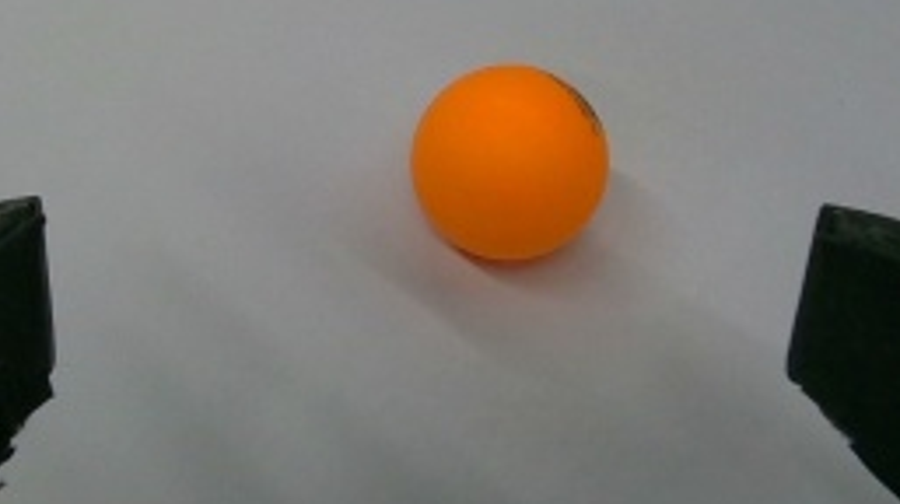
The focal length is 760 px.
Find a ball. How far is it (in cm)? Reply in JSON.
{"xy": [509, 162], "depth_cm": 14.4}
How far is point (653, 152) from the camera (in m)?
0.18
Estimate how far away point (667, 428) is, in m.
0.14
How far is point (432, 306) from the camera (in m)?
0.16
